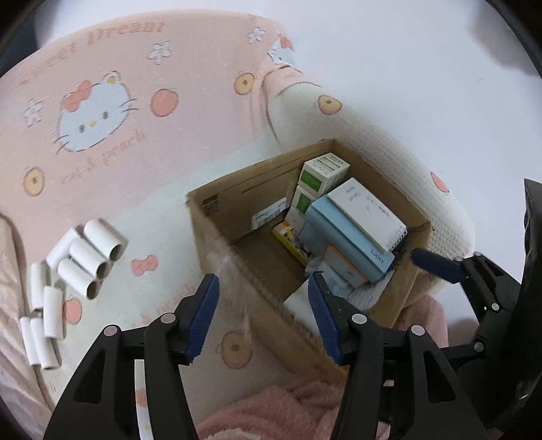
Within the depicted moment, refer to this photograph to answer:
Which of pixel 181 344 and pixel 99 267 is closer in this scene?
pixel 181 344

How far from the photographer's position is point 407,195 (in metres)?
0.305

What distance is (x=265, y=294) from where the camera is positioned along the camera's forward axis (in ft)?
0.559

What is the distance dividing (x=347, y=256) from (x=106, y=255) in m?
0.419

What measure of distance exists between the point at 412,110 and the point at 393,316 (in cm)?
47.4

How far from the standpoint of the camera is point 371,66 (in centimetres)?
36.6

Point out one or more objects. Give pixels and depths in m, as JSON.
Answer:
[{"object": "blue box", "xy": [349, 244], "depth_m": 0.291}, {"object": "blanket", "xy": [102, 162], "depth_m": 0.334}]

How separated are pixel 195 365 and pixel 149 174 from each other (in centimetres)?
40.4

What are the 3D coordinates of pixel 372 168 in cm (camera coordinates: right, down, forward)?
(19.5, -10.2, 33.9)

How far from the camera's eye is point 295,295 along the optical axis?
309mm

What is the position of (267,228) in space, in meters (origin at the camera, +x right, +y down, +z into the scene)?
(0.000, 0.009, 0.425)

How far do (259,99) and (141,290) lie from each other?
525mm

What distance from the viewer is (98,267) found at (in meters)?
0.291

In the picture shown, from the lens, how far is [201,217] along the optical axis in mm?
199

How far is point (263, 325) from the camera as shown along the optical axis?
23.0 cm

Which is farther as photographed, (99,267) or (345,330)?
(99,267)

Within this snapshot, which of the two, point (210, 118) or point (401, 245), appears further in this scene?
point (210, 118)

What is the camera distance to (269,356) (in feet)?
0.937
